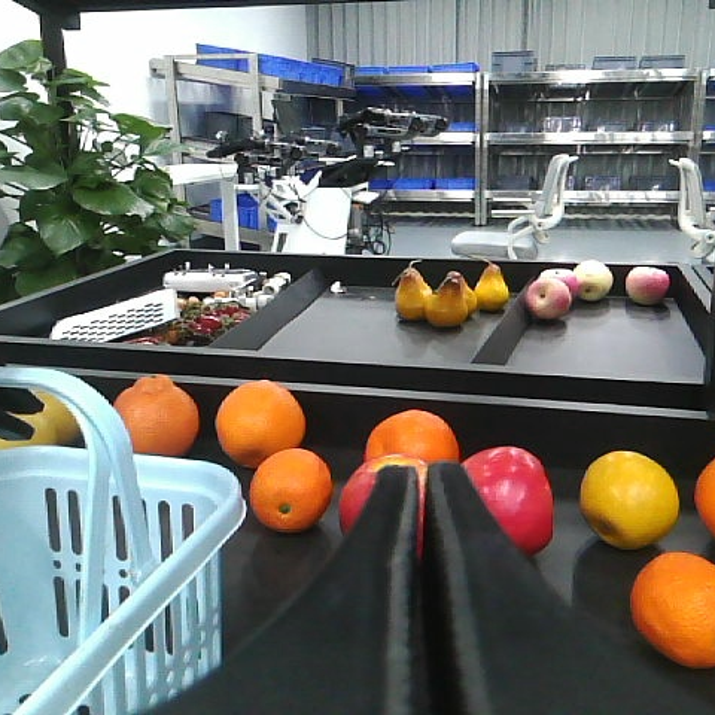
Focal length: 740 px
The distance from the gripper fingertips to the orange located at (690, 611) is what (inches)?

I estimate 16.9 in.

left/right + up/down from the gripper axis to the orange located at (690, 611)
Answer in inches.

It's 7.0 in to the right and 10.6 in down.

